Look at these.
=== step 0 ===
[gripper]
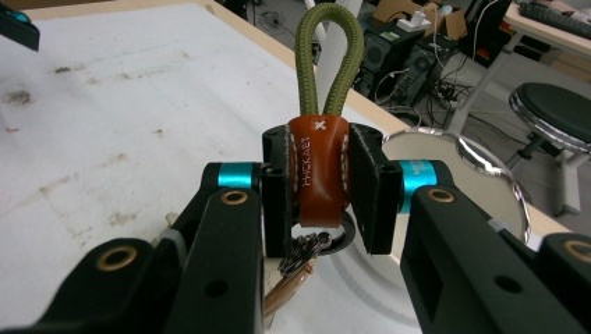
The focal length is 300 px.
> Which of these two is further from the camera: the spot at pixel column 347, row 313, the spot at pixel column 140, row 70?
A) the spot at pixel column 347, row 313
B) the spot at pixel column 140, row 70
B) the spot at pixel column 140, row 70
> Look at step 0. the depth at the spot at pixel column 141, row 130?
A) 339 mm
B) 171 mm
A) 339 mm
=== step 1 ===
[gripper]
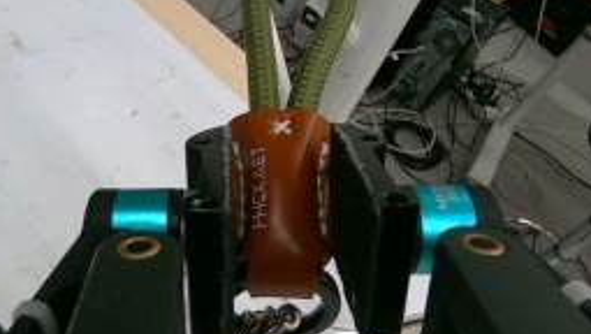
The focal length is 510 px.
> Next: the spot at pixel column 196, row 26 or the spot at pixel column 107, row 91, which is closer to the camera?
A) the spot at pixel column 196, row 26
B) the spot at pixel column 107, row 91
B) the spot at pixel column 107, row 91
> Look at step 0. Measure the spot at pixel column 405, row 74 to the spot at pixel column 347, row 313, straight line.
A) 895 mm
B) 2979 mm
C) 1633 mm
C) 1633 mm
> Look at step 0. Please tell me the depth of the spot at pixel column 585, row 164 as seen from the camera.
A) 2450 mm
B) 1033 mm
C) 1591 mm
C) 1591 mm
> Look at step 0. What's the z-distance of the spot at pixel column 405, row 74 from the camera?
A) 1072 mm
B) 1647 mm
B) 1647 mm
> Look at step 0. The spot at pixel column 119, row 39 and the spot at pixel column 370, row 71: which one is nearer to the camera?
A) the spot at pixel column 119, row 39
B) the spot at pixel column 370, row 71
A) the spot at pixel column 119, row 39
